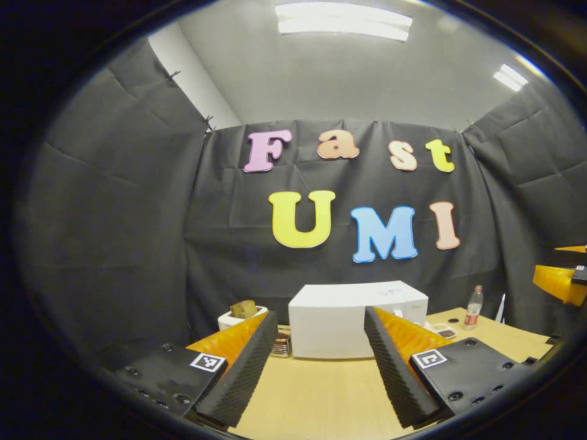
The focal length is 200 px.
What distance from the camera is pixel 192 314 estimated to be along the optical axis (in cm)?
89.8

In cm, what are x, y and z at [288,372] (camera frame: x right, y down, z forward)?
(-3.6, 54.3, 43.7)

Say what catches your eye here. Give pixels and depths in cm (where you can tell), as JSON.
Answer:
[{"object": "counter", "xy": [317, 398]}, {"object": "closed white microwave", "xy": [348, 318], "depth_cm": 48.9}]

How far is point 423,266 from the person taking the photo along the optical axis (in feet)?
2.83

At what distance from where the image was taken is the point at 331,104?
2184 mm

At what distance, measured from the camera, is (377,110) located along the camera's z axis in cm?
208.6

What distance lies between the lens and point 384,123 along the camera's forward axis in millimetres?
1121

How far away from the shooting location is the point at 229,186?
3.605 ft

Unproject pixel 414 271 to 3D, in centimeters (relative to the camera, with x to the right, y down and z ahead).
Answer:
(64.0, 31.2, 86.9)

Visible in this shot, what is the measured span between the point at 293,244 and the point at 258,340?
884mm

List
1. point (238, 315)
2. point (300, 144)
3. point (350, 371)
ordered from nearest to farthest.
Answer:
point (350, 371) → point (238, 315) → point (300, 144)

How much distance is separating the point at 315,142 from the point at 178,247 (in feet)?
3.50

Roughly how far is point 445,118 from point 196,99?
10.360 ft

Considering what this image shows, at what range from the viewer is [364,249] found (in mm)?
938

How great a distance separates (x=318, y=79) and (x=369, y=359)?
9.290 feet

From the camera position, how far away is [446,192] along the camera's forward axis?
950mm

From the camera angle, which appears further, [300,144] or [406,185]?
[300,144]

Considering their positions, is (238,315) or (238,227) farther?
(238,227)
